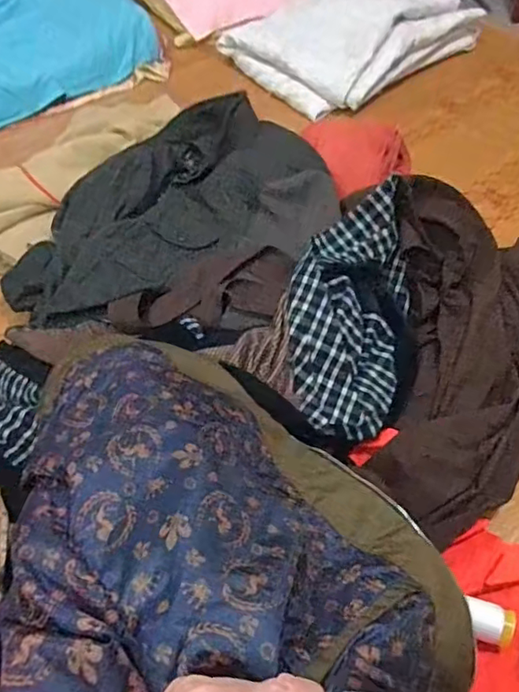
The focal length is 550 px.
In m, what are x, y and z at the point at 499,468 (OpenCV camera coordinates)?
(0.303, 0.156, 0.670)

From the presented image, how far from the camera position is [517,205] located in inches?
41.88

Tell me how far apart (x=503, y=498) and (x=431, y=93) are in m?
1.02

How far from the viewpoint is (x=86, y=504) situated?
37.9 centimetres

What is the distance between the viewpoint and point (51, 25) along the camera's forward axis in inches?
52.78

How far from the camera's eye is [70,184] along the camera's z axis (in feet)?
3.34

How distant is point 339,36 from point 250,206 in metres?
0.67

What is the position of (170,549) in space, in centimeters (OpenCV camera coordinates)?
(-5.8, 13.3, 34.5)

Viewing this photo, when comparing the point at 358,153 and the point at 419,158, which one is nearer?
the point at 358,153

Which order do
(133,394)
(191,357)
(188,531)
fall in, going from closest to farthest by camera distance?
(188,531), (133,394), (191,357)

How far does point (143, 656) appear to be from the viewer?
1.025ft

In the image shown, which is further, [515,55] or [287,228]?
[515,55]

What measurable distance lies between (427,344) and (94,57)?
1.04m

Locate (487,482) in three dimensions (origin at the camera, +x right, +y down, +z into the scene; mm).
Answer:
(286, 173, 665)

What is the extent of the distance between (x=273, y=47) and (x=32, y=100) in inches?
21.10

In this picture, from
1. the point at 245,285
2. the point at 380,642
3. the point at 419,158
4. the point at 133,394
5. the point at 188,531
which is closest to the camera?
the point at 380,642

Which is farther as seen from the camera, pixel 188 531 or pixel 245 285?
pixel 245 285

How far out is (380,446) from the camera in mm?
696

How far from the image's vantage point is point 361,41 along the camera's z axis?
1280 mm

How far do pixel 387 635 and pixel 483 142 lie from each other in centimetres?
112.6

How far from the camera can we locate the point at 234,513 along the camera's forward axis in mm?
382

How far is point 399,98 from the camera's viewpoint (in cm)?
131.3

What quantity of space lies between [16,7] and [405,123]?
919 millimetres
